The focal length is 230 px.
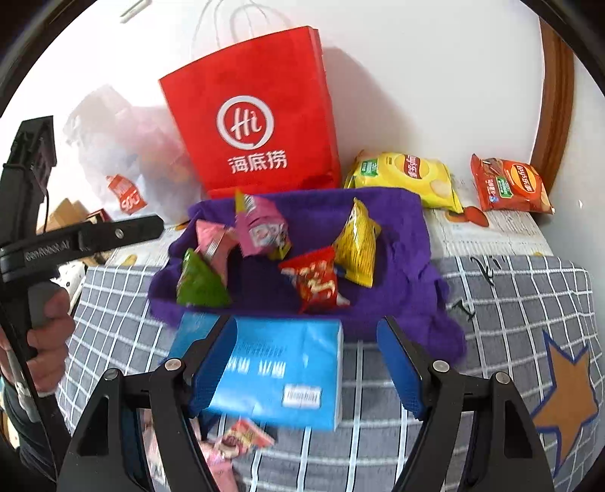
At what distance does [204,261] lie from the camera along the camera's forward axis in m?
0.26

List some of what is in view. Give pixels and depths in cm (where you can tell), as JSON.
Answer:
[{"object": "flat light blue packet", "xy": [280, 367], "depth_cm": 15.6}, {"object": "green snack pack", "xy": [199, 282], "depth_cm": 22.6}, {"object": "big yellow chip bag", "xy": [408, 178], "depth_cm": 32.1}, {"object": "folded purple towel", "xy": [401, 227], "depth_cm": 27.9}, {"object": "pale pink pack", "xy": [212, 238], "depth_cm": 27.2}, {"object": "red chip bag", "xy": [509, 187]}]

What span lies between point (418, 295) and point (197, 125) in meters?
0.36

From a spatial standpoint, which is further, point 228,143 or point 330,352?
point 228,143

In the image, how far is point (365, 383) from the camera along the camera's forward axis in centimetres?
18.8

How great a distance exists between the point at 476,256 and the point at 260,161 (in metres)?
0.33

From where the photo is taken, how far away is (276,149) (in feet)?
0.99

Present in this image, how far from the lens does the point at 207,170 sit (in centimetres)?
34.3

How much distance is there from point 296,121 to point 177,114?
0.18 metres

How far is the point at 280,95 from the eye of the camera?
0.24 meters

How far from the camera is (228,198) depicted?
36.4 cm

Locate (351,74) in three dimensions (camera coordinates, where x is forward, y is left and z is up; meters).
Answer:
(0.286, -0.071, 0.295)

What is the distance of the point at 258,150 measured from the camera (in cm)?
30.5

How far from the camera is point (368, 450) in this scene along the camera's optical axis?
145mm

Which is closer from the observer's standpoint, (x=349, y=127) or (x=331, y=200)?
(x=331, y=200)

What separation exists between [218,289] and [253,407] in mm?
140

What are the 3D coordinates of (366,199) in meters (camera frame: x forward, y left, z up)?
(0.321, -0.086, 0.083)

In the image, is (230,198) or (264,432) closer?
(264,432)
